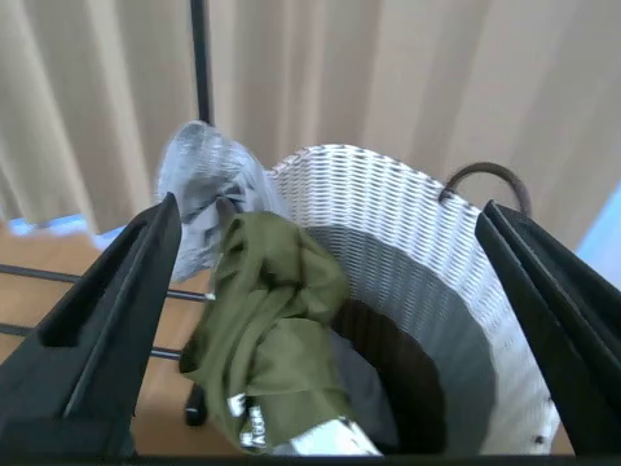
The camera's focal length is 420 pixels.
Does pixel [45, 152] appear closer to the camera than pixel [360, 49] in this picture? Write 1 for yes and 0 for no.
0

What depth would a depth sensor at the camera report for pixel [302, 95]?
31.4 inches

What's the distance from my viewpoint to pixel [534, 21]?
27.1 inches

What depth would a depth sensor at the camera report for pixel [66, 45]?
29.1 inches

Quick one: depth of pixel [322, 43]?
28.7 inches

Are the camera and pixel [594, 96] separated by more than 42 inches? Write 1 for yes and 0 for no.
0

